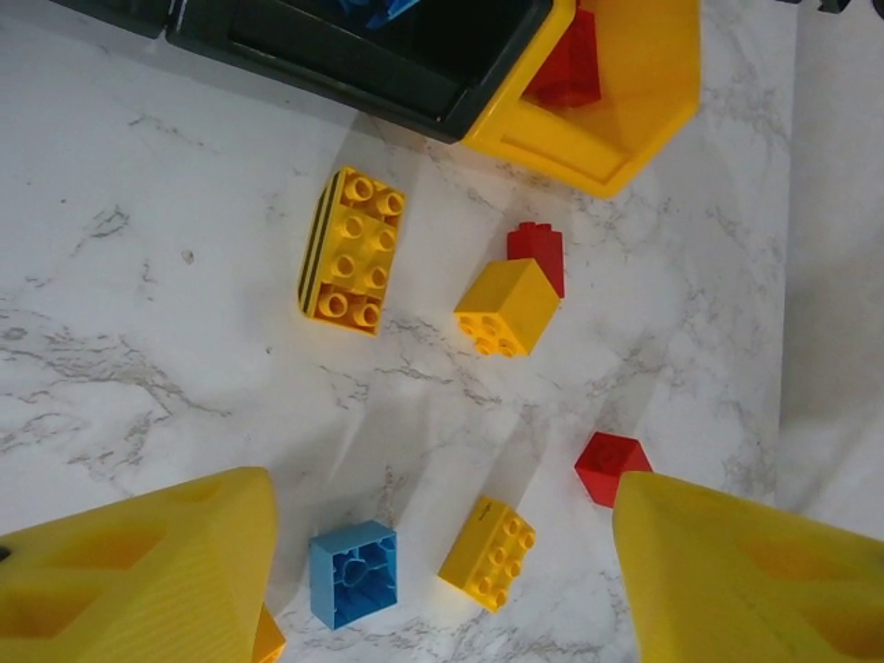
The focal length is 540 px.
1. Were the yellow brick at <511, 303> swapped with the blue brick at <351, 558>, would the yellow brick at <511, 303> move toward the right side of the frame? Answer in JSON.
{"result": "no"}
2. Does nudging the blue brick at <351, 558> toward the left edge of the picture mean closing in on the yellow brick at <511, 303> sideways? Answer in JSON.
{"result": "no"}
